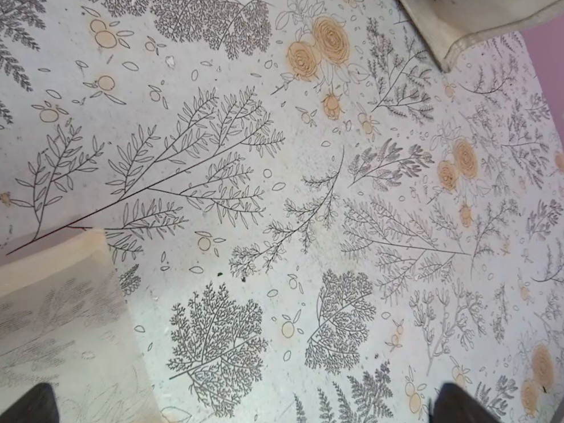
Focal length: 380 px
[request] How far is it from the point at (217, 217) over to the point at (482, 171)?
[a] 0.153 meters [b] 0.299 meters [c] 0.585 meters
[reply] b
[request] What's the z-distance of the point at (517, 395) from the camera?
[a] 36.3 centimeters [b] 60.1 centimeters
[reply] a
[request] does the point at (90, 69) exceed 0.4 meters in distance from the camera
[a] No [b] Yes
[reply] a
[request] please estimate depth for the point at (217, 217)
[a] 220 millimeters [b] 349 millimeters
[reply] a
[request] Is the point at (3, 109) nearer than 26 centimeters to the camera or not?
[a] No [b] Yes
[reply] b
